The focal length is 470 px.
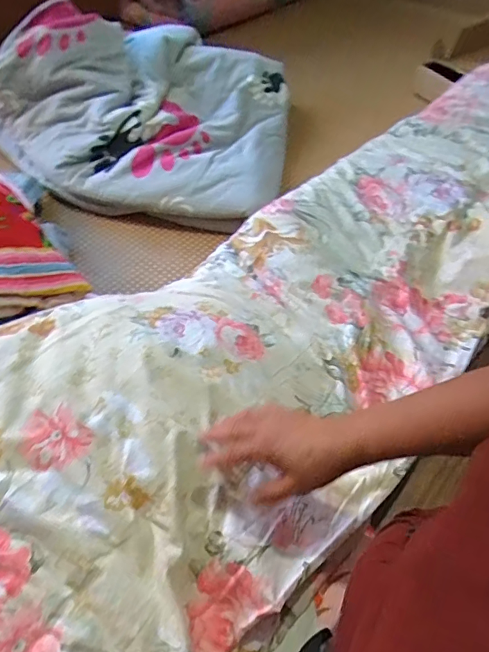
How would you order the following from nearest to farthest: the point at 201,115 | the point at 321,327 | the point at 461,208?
the point at 321,327
the point at 461,208
the point at 201,115

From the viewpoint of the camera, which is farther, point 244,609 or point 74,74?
point 74,74

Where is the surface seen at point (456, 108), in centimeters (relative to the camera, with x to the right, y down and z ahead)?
(50.5, -51.9, 114.8)

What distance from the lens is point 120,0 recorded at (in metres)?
1.657

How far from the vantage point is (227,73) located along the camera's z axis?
1.206 m

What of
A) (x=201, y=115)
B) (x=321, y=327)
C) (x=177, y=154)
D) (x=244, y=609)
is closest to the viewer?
(x=244, y=609)

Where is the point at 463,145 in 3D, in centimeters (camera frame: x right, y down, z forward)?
(49.7, -41.0, 109.4)

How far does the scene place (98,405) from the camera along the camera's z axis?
0.530 m

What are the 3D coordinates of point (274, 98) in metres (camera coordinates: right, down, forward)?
(0.076, -0.587, 1.213)

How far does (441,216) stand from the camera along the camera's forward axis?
0.929m

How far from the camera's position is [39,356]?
0.568 m

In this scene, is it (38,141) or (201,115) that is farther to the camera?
(201,115)

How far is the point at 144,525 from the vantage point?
48.9 cm

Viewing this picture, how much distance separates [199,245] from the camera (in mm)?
1009

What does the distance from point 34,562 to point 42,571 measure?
1.2 cm

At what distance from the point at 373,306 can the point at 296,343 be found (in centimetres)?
16.7

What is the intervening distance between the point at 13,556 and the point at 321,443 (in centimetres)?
32.3

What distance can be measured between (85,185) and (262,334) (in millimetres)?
583

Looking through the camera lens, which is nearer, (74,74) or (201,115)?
(74,74)

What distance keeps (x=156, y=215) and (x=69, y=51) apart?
0.433m

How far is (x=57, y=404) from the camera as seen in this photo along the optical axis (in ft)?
1.753

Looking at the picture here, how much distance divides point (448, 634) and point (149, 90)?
45.94 inches

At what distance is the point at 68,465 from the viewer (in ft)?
1.645
